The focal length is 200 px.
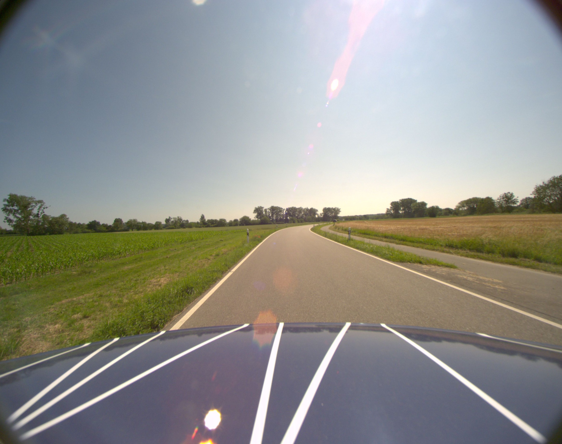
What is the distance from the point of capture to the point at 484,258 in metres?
8.30

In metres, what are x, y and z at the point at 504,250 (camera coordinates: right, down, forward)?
(9.12, 1.08, 8.09)

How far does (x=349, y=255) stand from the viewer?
9381mm

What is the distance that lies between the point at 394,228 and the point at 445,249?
520 inches

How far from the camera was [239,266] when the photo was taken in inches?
302

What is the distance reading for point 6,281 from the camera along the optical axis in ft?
30.1

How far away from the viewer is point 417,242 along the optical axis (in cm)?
1297

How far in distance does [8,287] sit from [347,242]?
17155 mm

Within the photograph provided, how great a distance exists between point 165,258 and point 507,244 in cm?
1813

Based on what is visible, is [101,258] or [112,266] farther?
[101,258]

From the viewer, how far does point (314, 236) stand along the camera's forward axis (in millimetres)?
20992

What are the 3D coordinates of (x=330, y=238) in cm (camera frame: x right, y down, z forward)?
(432, 124, 1765)

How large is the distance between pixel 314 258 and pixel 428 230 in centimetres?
1579

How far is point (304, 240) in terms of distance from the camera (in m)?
17.4

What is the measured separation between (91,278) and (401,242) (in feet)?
60.3

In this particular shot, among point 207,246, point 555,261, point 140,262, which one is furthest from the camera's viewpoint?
point 207,246

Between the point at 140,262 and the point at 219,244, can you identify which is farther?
the point at 219,244

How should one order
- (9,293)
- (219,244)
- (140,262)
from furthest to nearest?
(219,244)
(140,262)
(9,293)

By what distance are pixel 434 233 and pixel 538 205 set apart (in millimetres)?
109563

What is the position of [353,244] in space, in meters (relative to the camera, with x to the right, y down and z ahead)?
(4.43, 1.27, 12.24)

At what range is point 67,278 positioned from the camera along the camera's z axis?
9298 mm

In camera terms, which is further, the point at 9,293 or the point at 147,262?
the point at 147,262

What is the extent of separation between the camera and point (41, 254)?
18592 millimetres
